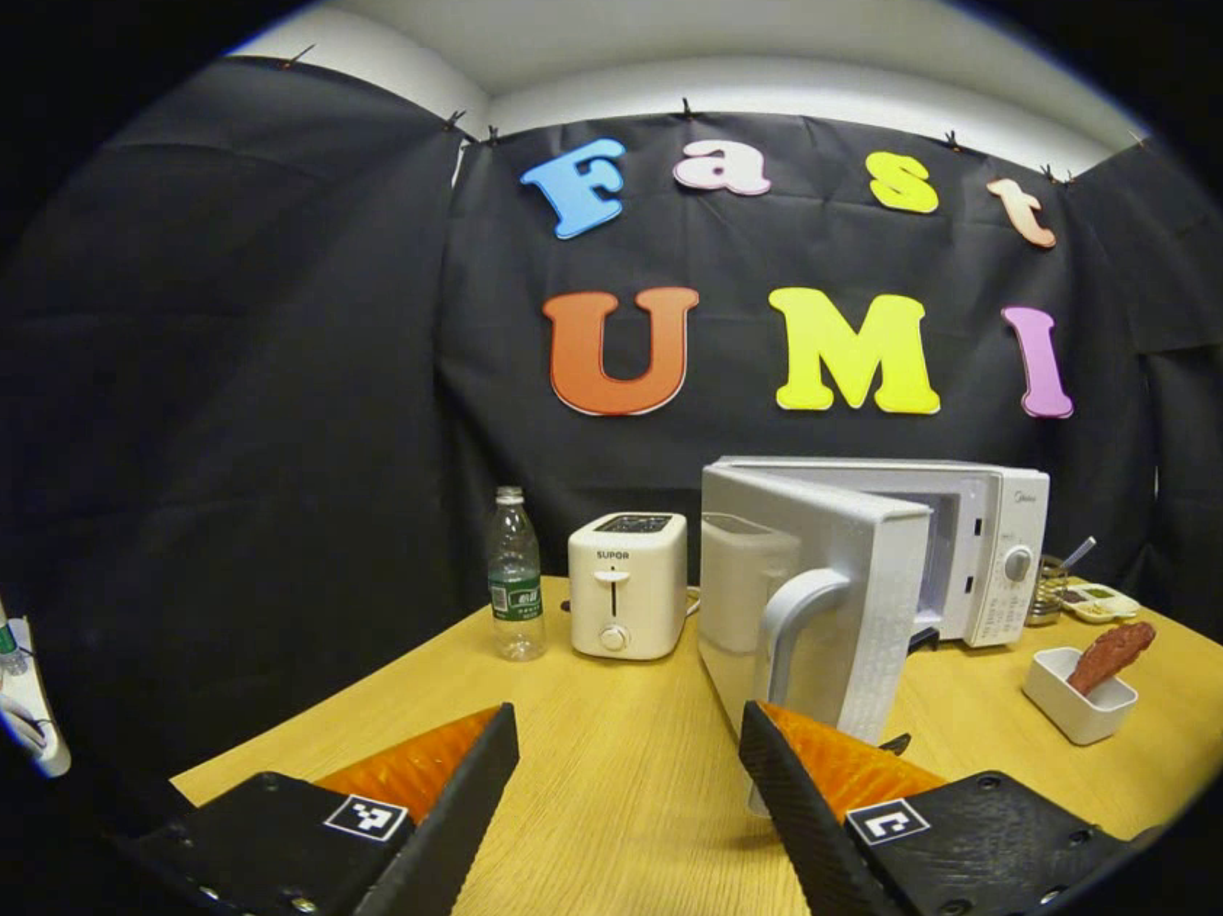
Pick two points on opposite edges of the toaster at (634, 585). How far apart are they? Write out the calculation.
True size ≈ 12.6 cm
Opposite edges: (570, 585), (686, 585)
Size in the image = 686 − 570 = 116 px
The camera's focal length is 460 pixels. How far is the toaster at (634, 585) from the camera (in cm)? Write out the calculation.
Depth = focal length × true size / size in the image = 460 × 12.6 / 116 = 50.0 cm
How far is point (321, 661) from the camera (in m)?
0.624
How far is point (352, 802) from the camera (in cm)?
6.5
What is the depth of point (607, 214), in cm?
81.8
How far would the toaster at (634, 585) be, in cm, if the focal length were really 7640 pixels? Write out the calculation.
Depth = focal length × true size / size in the image = 7640 × 12.6 / 116 = 829.9 cm
